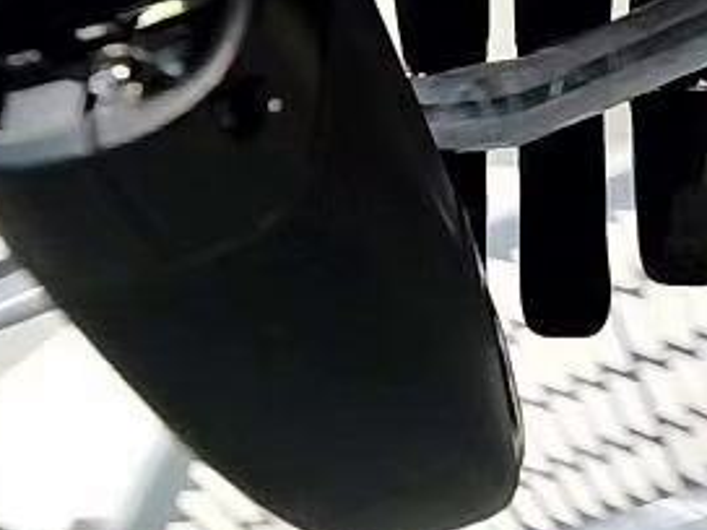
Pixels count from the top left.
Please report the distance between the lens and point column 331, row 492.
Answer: Approx. 8.6 cm.
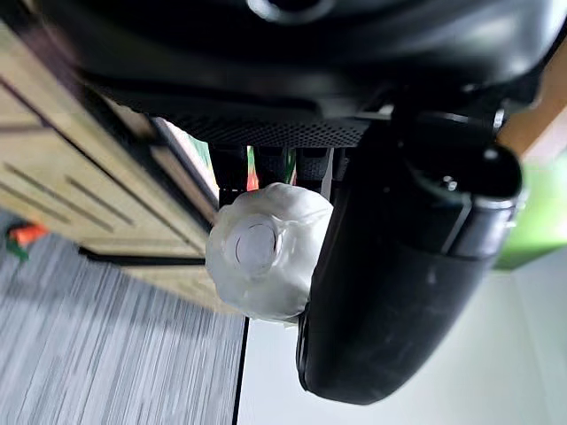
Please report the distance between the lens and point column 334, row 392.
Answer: Approx. 7.0 cm.
